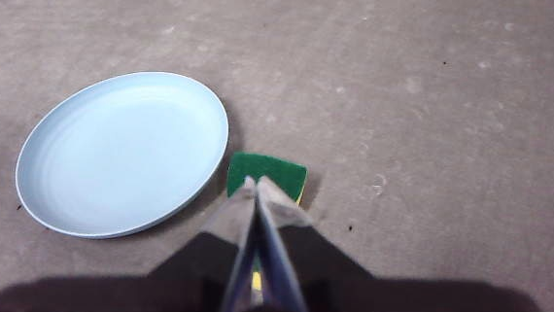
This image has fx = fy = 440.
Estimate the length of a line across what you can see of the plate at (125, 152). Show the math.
True size: about 19.6 cm
Opposite edges: (23, 204), (222, 105)
Apparent size = sqrt((222 - 23)^2 + (204 - 105)^2) = 222 px
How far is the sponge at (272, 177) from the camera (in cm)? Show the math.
True size: about 6.5 cm
Opposite edges: (227, 173), (305, 181)
Apparent size = sqrt((305 - 227)^2 + (181 - 173)^2) = 78 px
Distance from the camera = focal length * true size / apparent size = 440 * 6.5 / 78 = 36.7 cm
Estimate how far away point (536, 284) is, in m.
0.312
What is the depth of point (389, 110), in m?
0.444
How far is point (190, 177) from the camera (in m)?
0.402
